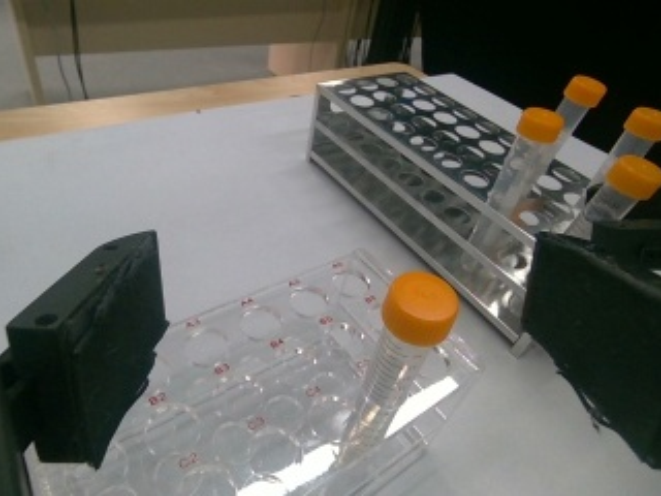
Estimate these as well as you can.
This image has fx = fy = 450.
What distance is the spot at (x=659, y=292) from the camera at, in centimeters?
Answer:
7 centimeters
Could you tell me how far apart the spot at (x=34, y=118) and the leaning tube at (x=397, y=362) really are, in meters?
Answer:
0.46 meters
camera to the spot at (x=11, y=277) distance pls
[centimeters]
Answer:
26 centimeters
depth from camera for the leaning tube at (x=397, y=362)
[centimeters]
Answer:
14 centimeters
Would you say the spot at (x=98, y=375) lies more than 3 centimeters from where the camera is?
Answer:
yes
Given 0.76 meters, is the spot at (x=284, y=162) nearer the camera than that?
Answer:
yes
